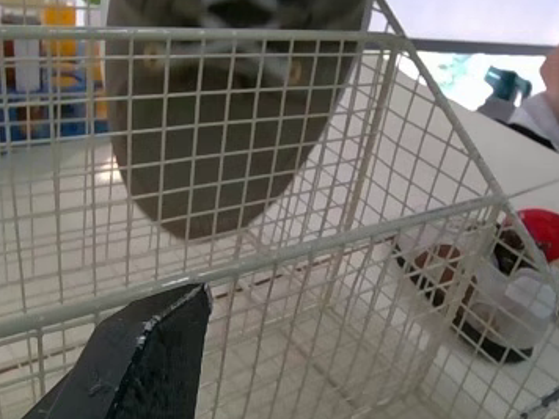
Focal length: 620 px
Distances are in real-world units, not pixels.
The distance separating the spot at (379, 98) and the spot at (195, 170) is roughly 8.4 centimeters.
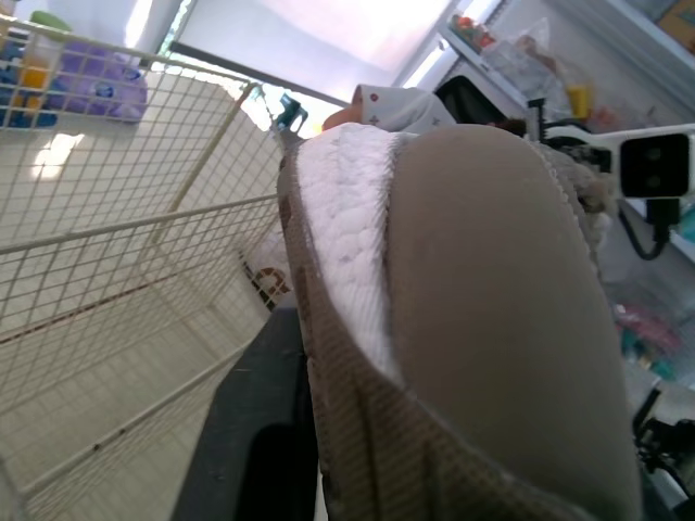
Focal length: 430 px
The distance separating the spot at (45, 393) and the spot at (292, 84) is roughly 128.8 centimeters.
